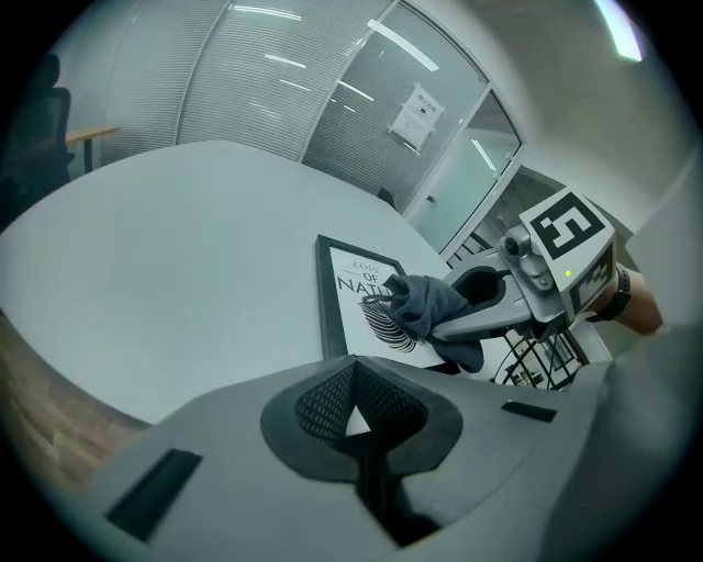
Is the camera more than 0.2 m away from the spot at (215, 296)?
nope

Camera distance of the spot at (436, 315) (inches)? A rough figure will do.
That's 6 in.

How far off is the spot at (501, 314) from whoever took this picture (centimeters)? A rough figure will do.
I'd estimate 12 cm.

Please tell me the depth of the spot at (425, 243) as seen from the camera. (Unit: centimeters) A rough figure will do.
About 63 cm from the camera.

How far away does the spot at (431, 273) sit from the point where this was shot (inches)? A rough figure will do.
15 in from the camera.

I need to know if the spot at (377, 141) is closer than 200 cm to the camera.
yep

